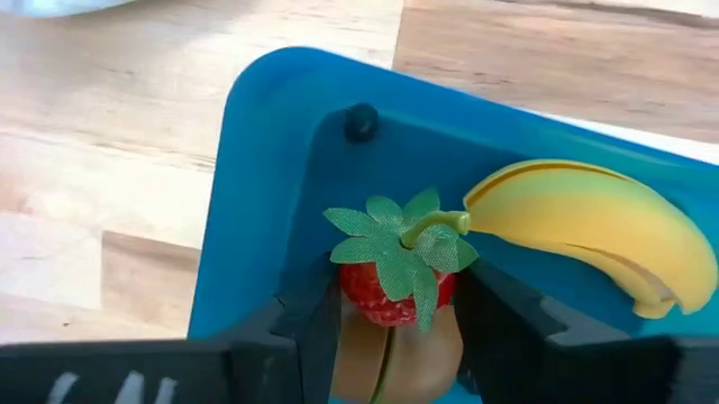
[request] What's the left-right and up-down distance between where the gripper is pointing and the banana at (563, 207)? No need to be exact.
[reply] 2 inches to the right; 0 inches up
